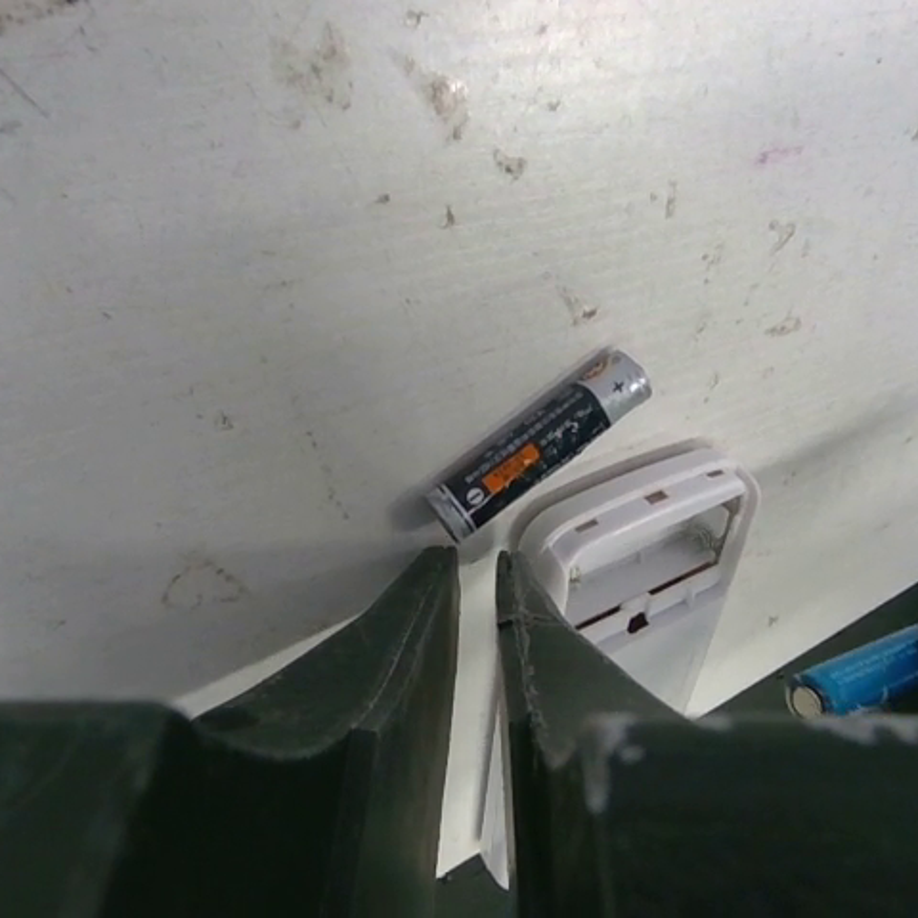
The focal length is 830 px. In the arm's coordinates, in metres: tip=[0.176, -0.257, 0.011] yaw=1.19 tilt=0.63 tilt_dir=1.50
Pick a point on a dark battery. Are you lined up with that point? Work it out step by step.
Dark battery: pixel (561, 425)
Where the gripper would land if lowered straight down: (462, 548)
Offset right in the image: about 0.015 m
Offset up in the image: about 0.027 m
Image right, in the arm's axes = (cos(yaw), sin(yaw)) = (cos(1.19), sin(1.19)) = (0.372, 0.928)
Image up, in the arm's axes = (-sin(yaw), cos(yaw)) = (-0.928, 0.372)
Move = offset right * image right + offset up * image up = 0.015 * (0.372, 0.928) + 0.027 * (-0.928, 0.372) = (-0.019, 0.024) m
Target = tip + move = (0.176, -0.257) + (-0.019, 0.024) = (0.157, -0.233) m
Distance to move = sqrt((-0.019)^2 + 0.024^2) = 0.031 m
Lined up (within 0.02 m)? 0.031 >= 0.02, so no
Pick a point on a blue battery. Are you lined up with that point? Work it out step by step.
Blue battery: pixel (876, 670)
Where the gripper would land if lowered straight down: (462, 548)
Offset right in the image: about 0.055 m
Offset up in the image: about -0.016 m
Image right, in the arm's axes = (cos(yaw), sin(yaw)) = (cos(1.19), sin(1.19)) = (0.372, 0.928)
Image up, in the arm's axes = (-sin(yaw), cos(yaw)) = (-0.928, 0.372)
Move = offset right * image right + offset up * image up = 0.055 * (0.372, 0.928) + (-0.016) * (-0.928, 0.372) = (0.035, 0.045) m
Target = tip + move = (0.176, -0.257) + (0.035, 0.045) = (0.211, -0.212) m
Distance to move = sqrt(0.035^2 + 0.045^2) = 0.057 m
Lined up (within 0.02 m)? 0.057 >= 0.02, so no
